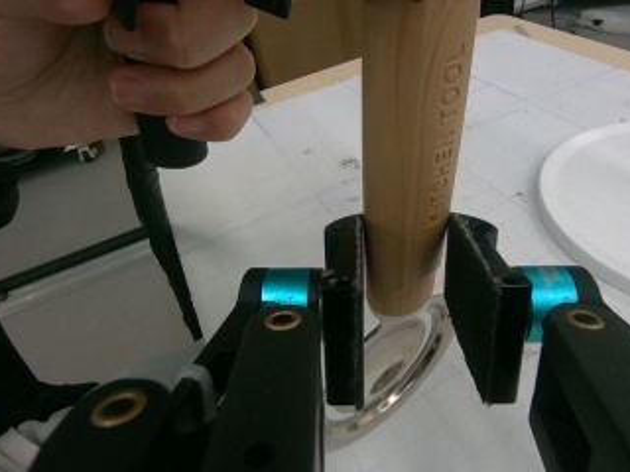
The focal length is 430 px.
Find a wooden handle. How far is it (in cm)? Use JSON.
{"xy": [418, 42], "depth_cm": 7.6}
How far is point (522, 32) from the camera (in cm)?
63.6
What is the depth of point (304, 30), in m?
1.800
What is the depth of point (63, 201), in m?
1.639
